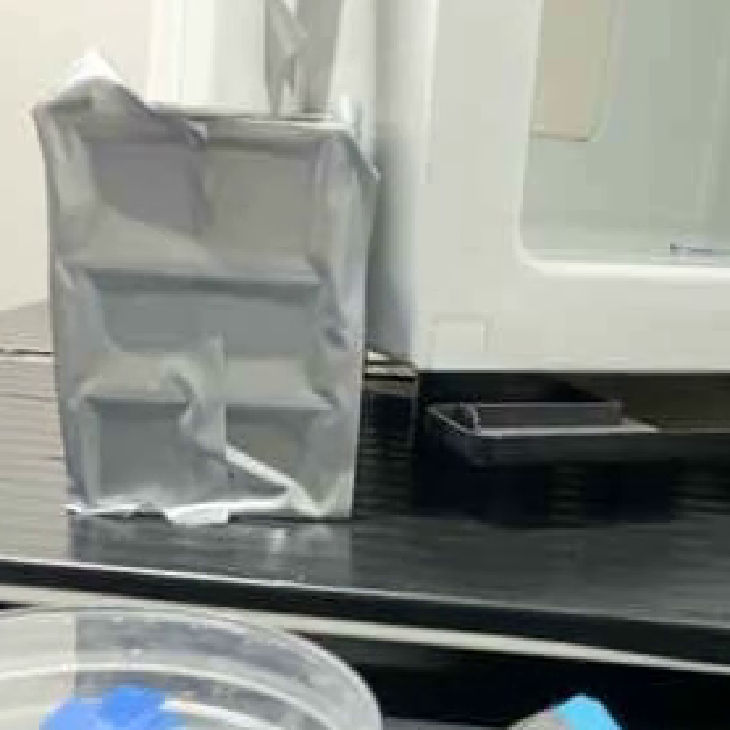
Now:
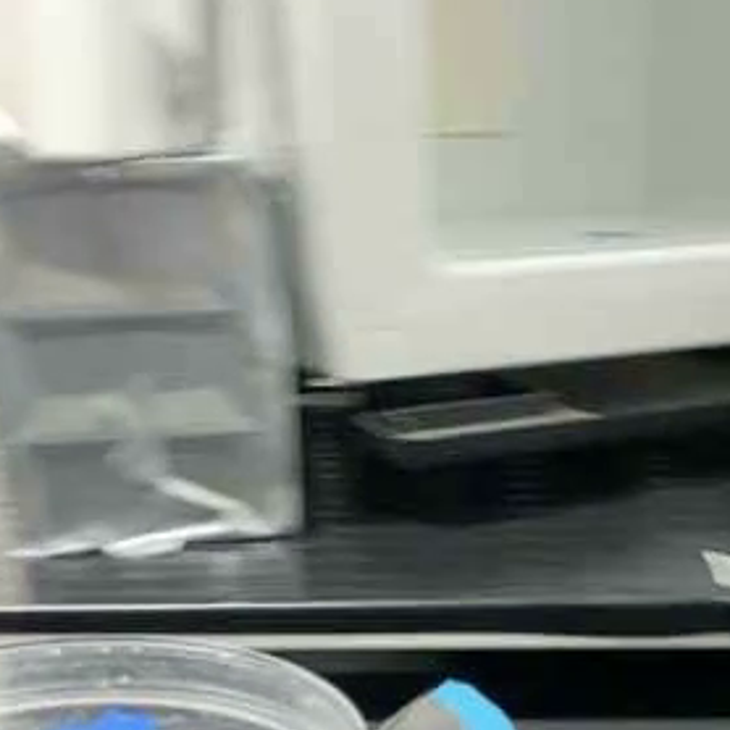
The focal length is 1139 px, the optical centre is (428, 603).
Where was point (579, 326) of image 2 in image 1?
[657, 339]
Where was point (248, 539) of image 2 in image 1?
[299, 518]
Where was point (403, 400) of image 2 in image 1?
[474, 395]
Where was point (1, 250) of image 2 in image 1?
[91, 196]
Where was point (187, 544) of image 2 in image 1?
[235, 517]
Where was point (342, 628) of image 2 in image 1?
[394, 621]
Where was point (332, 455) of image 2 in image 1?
[395, 443]
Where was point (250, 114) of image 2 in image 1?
[358, 87]
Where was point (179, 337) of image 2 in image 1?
[256, 305]
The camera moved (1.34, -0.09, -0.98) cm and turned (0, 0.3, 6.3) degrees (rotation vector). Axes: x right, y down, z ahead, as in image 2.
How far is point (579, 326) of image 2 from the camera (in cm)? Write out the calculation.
In image 1: (657, 339)
Lens distortion: small
With the camera's turn undone = (657, 339) rotated by (0, -0.3, -6.3) degrees = (621, 316)
Disparity in x = 621 − 579 = 42 px
Pixels from centre = 621 − 428 = 193 px
Depth = (focal length × move right − pixels from centre × move ahead) ÷ disparity = (1139 × 1.34 − 193 × (-0.98)) ÷ 42 = (1526.26 − (-189.14)) ÷ 42 = 1715.4 ÷ 42 = 40.8 cm
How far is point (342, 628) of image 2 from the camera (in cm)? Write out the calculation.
In image 1: (394, 621)
Lens distortion: small
With the camera's turn undone = (394, 621) rotated by (0, -0.3, -6.3) degrees = (390, 625)
Disparity in x = 390 − 342 = 48 px
Pixels from centre = 390 − 428 = -38 px
Depth = (focal length × move right − pixels from centre × move ahead) ÷ disparity = (1139 × 1.34 − (-38) × (-0.98)) ÷ 48 = (1526.26 − 37.24) ÷ 48 = 1489.02 ÷ 48 = 31.0 cm
